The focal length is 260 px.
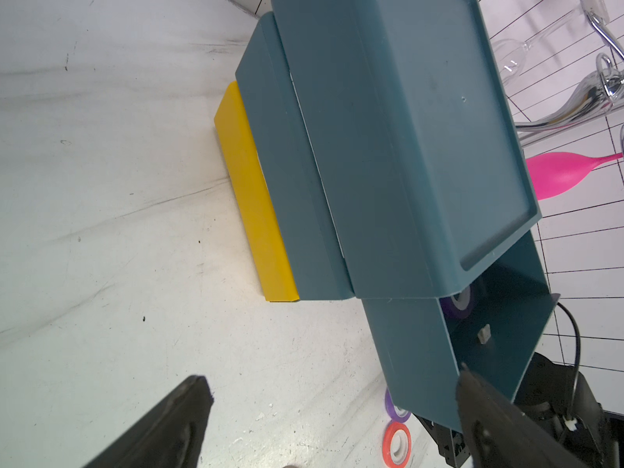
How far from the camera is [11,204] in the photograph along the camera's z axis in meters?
0.204

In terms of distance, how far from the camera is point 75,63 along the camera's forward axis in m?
0.243

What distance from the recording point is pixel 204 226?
0.922ft

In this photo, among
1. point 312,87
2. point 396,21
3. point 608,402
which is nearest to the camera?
point 396,21

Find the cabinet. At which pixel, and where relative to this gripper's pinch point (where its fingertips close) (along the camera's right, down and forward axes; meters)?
(403,141), offset (0.043, -0.094, 0.035)

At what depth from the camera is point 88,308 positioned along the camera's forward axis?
21.8 cm

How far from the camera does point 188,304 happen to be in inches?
10.21

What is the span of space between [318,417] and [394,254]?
0.883ft

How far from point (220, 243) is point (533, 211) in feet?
0.983

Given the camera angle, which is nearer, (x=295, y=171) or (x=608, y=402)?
(x=295, y=171)

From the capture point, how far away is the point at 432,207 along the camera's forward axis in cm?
13.0

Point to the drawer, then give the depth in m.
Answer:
[407,344], 0.159 m

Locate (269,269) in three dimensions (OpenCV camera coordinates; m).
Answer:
(-0.041, 0.033, 0.263)

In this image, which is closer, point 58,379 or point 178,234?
point 58,379

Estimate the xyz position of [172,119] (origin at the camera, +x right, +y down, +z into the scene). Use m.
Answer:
(-0.146, -0.112, 0.281)

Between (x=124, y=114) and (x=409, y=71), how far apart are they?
26.0 cm

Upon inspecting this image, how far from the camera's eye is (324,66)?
15.5cm

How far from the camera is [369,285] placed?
0.164 metres

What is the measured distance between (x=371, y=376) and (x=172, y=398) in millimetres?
360
